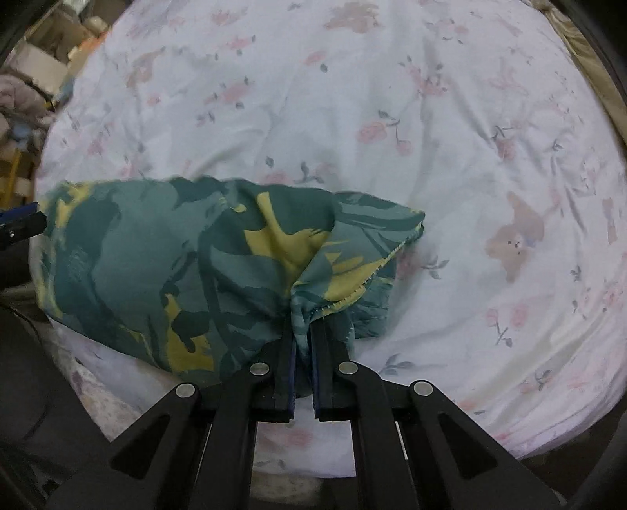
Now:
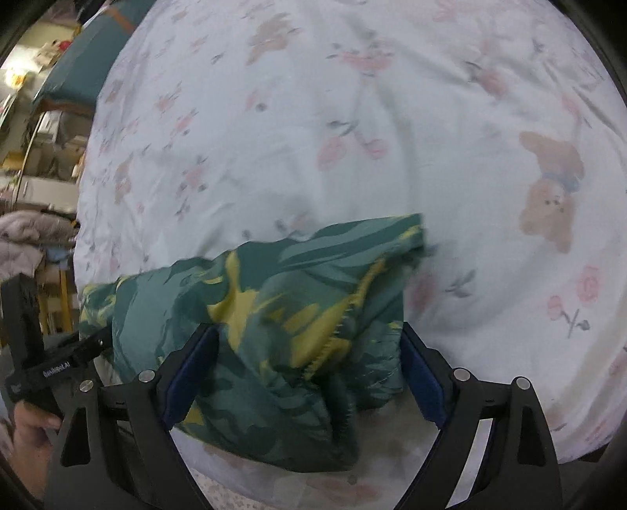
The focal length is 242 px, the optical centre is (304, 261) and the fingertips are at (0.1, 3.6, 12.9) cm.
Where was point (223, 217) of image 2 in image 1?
[249, 139]
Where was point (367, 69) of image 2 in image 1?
[422, 88]
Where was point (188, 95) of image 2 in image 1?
[252, 22]
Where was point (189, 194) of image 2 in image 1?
[219, 106]
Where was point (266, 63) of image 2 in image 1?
[341, 35]
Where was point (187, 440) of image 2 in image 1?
[116, 353]
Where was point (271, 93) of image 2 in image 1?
[336, 61]
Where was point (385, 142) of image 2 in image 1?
[412, 146]
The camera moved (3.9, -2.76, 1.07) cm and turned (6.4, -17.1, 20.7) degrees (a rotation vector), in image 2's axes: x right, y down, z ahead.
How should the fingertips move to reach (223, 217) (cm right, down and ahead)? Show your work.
In image 1: (249, 139)
Lens distortion: too large to triangulate
Depth by eye ≈ 15.6 cm
Right of the camera ≈ -5.6 cm
Down from the camera ≈ -3.0 cm
Offset = (right, down, depth) - fingertips = (-5.6, -3.0, 15.6) - (0.1, 3.6, 12.9) = (-5.7, -6.6, 2.7) cm
Between the fingers? no
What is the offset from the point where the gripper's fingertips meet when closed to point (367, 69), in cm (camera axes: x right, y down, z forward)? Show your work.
In image 1: (422, 88)
Lens distortion: large, but it mostly cancels out here
Without the rotation = (422, 88) rotated by (-6.4, 17.1, -20.7) degrees = (435, 57)
Disparity in x = 435 - 367 = 68 px
Pixels from centre = 435 - 304 = 131 px
Depth = (focal length · move right - pixels from centre · move ahead) / disparity = (242 · 3.9 - 131 · 1.07) / 68 = (943.8 - 140.17) / 68 = 803.63 / 68 = 11.8 cm
Right of the camera ≈ 4.1 cm
Down from the camera ≈ -12.6 cm
Offset = (right, down, depth) - fingertips = (4.1, -12.6, 11.8) - (0.1, 3.6, 12.9) = (4.0, -16.2, -1.1) cm
Between the fingers? no
